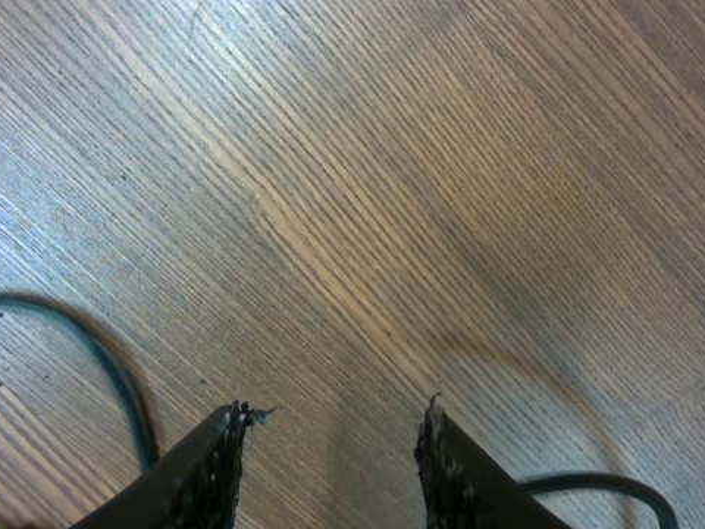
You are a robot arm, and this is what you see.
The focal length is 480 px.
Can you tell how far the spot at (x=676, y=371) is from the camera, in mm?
182mm
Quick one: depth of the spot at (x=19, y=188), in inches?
6.6in
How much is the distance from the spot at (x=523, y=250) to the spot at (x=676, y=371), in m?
0.077m
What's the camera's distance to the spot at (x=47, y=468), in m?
0.193m
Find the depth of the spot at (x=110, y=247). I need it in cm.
17.2cm
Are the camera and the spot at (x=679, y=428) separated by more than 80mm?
yes
